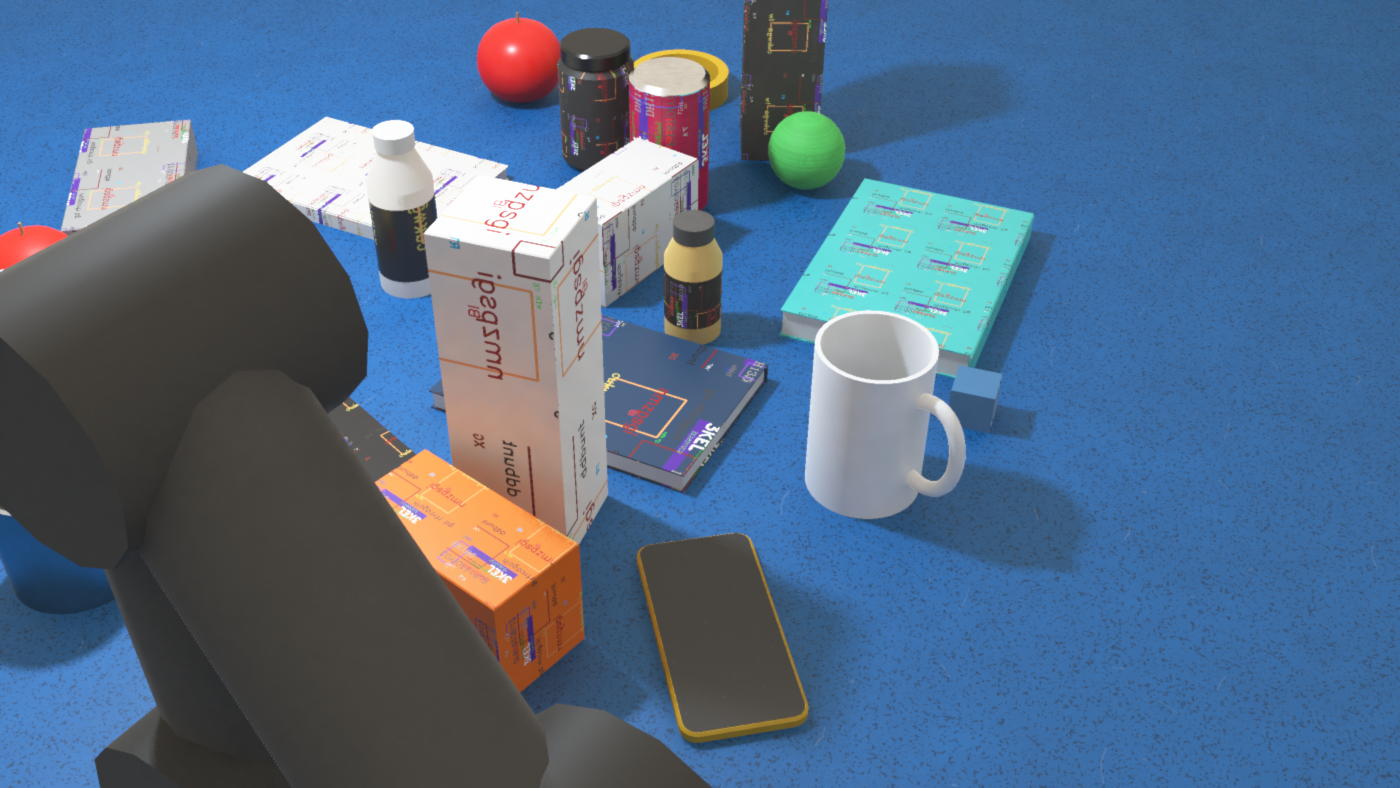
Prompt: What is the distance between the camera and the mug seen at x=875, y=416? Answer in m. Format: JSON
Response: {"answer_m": 0.874}

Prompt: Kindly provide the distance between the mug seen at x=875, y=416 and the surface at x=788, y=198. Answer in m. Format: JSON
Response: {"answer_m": 0.414}

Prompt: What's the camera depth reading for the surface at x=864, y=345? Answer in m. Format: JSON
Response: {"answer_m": 0.931}

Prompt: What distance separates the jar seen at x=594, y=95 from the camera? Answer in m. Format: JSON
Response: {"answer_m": 1.220}

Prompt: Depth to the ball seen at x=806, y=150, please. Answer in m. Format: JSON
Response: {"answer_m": 1.210}

